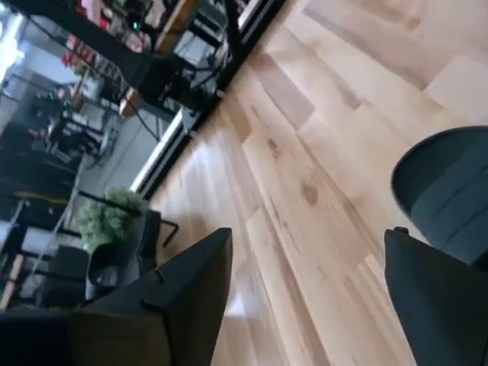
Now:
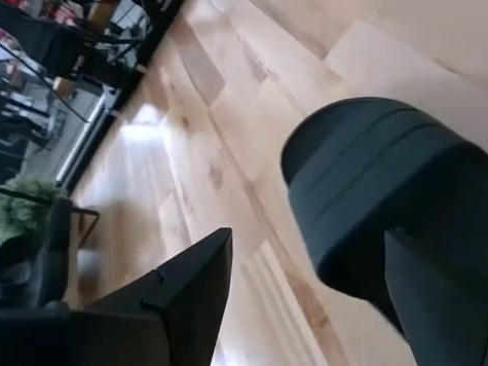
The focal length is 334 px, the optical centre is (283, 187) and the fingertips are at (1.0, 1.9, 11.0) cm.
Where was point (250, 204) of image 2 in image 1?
[350, 220]
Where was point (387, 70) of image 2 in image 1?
out of view
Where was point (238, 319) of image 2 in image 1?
[344, 326]
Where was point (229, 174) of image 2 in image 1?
[325, 192]
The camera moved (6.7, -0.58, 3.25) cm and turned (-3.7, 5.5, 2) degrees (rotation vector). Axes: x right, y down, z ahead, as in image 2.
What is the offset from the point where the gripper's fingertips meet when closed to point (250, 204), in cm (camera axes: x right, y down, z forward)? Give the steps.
Same point in image 1: (350, 220)
Lens distortion: small
Without the rotation = (350, 220) rotated by (3.7, -5.5, -2) degrees = (318, 196)
Parallax in x = 318 - 250 = 68 px
Pixels from centre = 318 - 283 = 35 px
Depth = (focal length * move right - pixels from centre * move ahead) / parallax = (334 * 6.7 - 35 * 3.25) / 68 = (2237.8 - 113.75) / 68 = 2124.05 / 68 = 31.2 cm
Right of the camera = (x - centre x) * depth / focal length = (250 - 283) * 31.2 / 334 = -3.1 cm
Down from the camera = (y - centre y) * depth / focal length = (204 - 187) * 31.2 / 334 = 1.6 cm
From the fingertips = (right, down, depth) - fingertips = (-3.1, 1.6, 31.2) - (1.0, 1.9, 11.0) = (-4.1, -0.3, 20.2) cm
If I closed now, would that point be between the fingertips? no
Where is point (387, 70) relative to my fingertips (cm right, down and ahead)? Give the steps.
Same point in image 1: out of view, so can't triangulate
Depth by eye ≈ 24.8 cm
Right of the camera = (x - centre x) * depth / focal length = (387 - 283) * 24.8 / 334 = 7.7 cm
Down from the camera = (y - centre y) * depth / focal length = (70 - 187) * 24.8 / 334 = -8.7 cm
From the fingertips = (right, down, depth) - fingertips = (7.7, -8.7, 24.8) - (1.0, 1.9, 11.0) = (6.7, -10.6, 13.8) cm
If I closed now, would that point be between the fingertips? no
